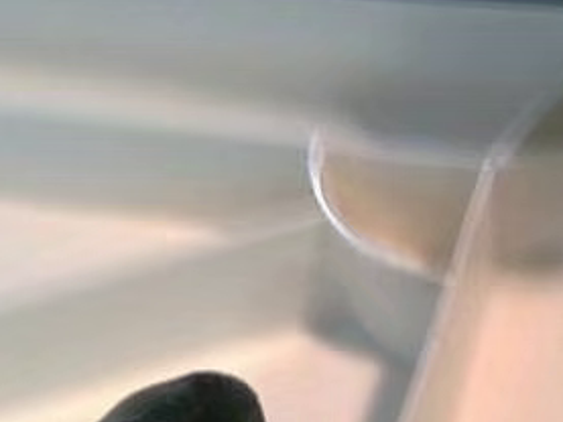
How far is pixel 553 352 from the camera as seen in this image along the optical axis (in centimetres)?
15.1

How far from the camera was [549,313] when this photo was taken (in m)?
0.156

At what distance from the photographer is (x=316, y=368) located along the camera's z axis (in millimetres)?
167

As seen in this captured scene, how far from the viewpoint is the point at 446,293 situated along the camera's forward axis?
0.148 meters

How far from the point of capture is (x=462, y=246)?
0.154m

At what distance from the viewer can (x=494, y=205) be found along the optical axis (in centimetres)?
16.4

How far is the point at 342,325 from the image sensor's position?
0.171 m
